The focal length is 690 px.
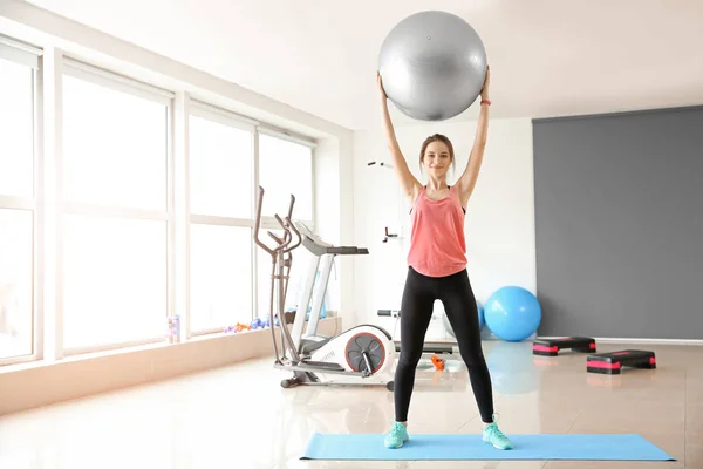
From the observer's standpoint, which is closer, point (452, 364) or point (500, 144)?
point (452, 364)

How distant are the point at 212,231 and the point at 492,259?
3151 mm

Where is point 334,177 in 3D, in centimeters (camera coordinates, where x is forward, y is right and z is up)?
(805, -20, 67)

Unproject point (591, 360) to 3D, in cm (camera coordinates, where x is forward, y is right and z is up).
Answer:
(521, 182, -95)

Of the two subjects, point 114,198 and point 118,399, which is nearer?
point 118,399

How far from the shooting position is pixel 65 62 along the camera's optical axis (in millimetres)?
4750

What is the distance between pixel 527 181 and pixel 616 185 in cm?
92

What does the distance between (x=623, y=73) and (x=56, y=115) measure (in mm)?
4462

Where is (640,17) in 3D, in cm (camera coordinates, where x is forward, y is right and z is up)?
(447, 188, 142)

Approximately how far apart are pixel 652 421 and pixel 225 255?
4.20 meters

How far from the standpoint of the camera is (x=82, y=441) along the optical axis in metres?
3.20

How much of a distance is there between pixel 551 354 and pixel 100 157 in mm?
4168

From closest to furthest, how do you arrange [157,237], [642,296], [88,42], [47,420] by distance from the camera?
[47,420], [88,42], [157,237], [642,296]

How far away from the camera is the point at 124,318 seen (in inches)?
210

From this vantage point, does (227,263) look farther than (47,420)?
Yes

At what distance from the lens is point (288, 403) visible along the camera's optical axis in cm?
406

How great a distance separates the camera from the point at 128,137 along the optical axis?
17.8 feet

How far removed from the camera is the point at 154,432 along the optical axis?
3.36 metres

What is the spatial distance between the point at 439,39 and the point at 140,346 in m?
3.58

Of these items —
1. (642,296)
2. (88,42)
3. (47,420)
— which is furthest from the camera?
(642,296)

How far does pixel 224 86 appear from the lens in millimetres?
5965

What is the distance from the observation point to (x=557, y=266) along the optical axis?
24.4 feet

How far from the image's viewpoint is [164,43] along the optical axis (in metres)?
4.93
